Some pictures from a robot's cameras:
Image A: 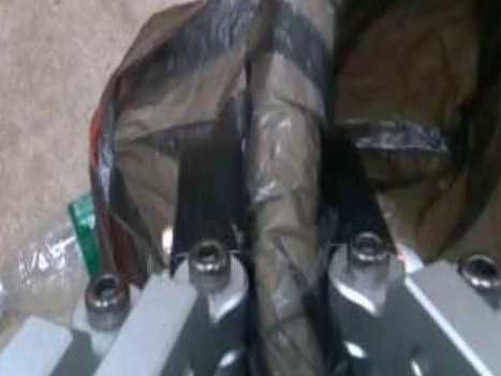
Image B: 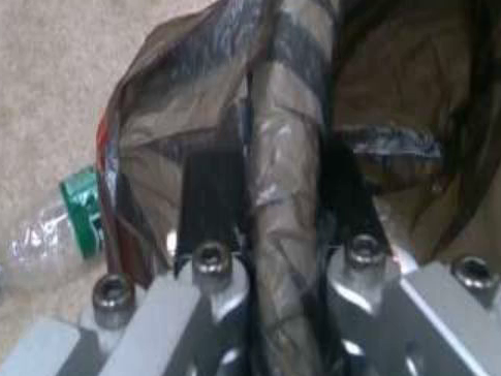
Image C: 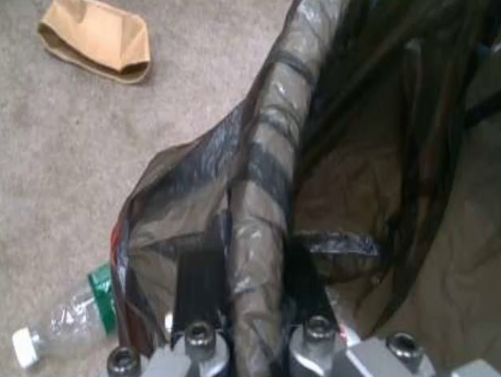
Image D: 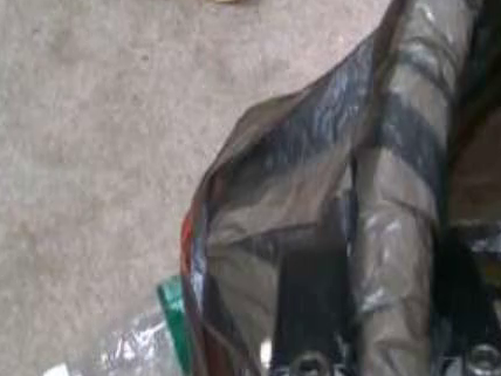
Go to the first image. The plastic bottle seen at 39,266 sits 45.0 cm from the camera.
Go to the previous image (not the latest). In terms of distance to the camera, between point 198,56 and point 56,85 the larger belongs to point 198,56.
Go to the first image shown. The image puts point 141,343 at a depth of 8.2 cm.
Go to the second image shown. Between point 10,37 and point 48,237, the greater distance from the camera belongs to point 10,37.
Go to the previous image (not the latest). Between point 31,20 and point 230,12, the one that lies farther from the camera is point 230,12.
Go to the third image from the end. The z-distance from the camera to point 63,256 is 45.8 cm.
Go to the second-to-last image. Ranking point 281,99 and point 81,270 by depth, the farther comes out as point 81,270.
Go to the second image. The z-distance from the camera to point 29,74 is 55.9 cm.
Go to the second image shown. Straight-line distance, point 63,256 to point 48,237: 2.1 cm.
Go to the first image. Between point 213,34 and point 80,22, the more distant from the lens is point 80,22.
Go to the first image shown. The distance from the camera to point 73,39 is 61.2 cm.
